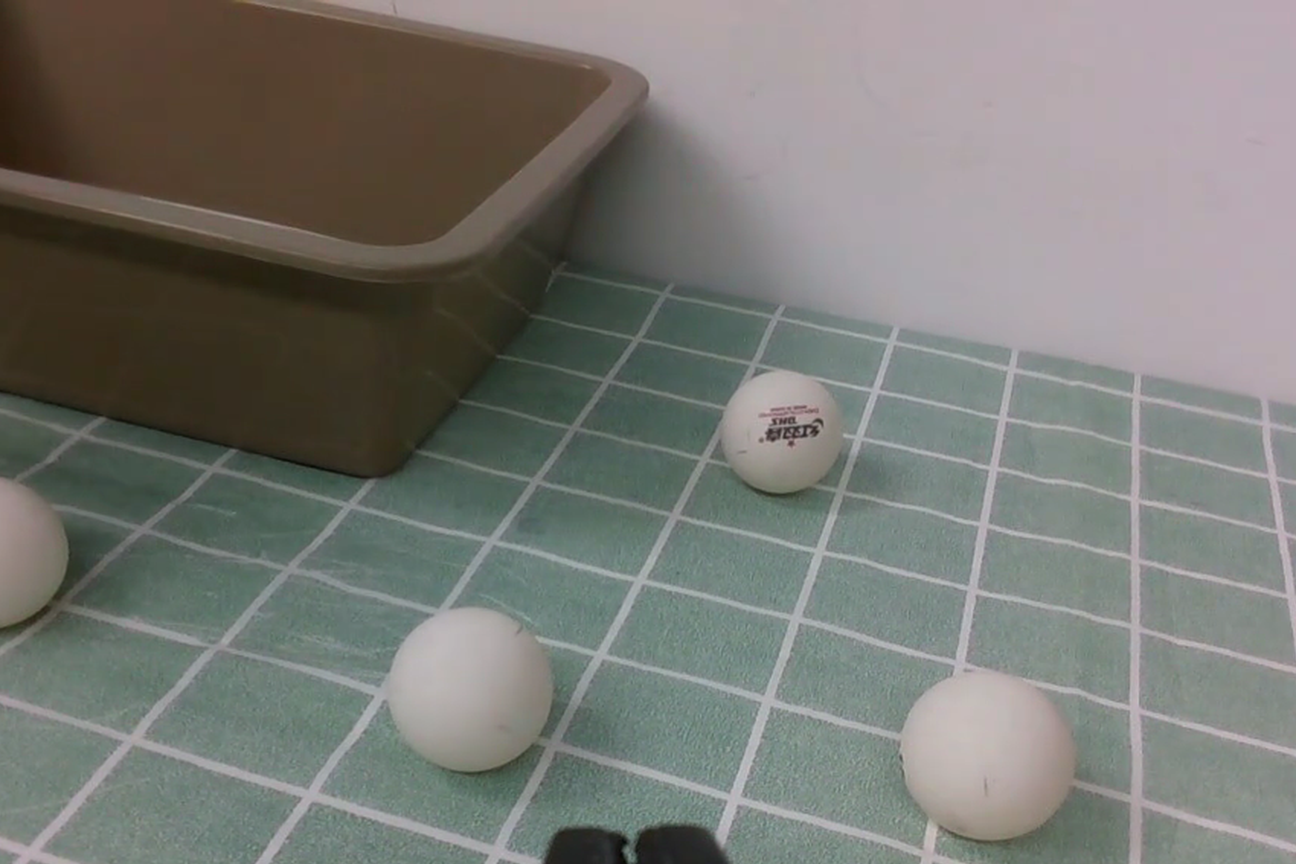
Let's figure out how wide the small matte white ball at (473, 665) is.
3.9 centimetres

